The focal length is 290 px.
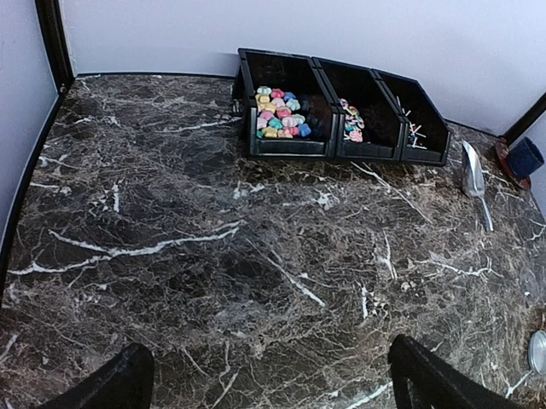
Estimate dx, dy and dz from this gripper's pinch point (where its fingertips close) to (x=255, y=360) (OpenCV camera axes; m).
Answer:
(-0.013, 0.101, 0.173)

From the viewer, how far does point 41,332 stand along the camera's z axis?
22.0 cm

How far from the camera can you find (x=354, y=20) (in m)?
0.420

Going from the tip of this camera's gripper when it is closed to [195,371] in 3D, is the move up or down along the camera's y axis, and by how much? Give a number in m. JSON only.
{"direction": "down", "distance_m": 0.107}

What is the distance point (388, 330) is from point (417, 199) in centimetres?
22.5

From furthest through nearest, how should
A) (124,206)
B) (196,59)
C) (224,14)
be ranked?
(196,59), (224,14), (124,206)

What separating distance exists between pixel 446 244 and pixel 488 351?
189mm

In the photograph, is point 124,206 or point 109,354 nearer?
point 109,354

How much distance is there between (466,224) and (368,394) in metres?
0.347

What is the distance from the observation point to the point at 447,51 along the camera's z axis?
18.44 inches

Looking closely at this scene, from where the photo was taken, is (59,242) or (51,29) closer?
(59,242)

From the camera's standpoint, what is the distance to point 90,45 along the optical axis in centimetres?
39.5

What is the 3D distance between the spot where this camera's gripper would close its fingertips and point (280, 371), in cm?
20.7

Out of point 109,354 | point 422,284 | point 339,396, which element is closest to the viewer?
point 109,354

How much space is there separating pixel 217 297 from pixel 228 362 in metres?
0.068

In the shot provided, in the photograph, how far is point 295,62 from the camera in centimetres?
42.4

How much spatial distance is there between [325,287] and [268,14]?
16.43 inches

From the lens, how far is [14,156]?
0.312 m

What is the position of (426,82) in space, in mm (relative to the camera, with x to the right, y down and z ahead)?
(353, -273, 541)

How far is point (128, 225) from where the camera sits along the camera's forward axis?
306mm

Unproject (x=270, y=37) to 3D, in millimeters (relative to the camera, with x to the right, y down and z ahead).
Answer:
(7, -287, 443)

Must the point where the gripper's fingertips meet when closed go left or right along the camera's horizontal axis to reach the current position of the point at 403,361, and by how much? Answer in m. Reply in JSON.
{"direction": "right", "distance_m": 0.044}

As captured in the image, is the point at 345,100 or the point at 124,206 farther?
the point at 345,100

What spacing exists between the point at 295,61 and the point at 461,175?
0.400 meters

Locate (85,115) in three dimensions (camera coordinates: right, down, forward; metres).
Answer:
(-0.270, -0.136, 0.368)

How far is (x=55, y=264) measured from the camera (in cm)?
26.0

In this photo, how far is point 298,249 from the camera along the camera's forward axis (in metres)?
0.341
